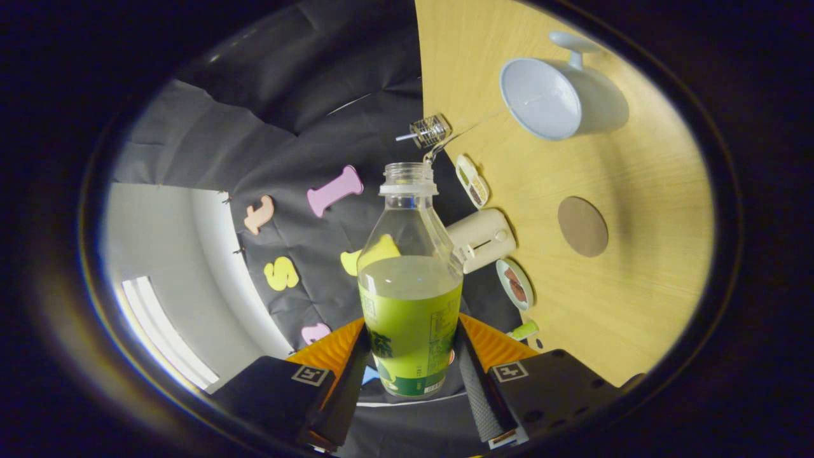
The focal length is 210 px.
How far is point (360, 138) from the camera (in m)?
0.831
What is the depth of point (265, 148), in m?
0.819
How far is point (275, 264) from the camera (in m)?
0.909
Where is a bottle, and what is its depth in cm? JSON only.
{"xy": [408, 264], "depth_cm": 9.6}
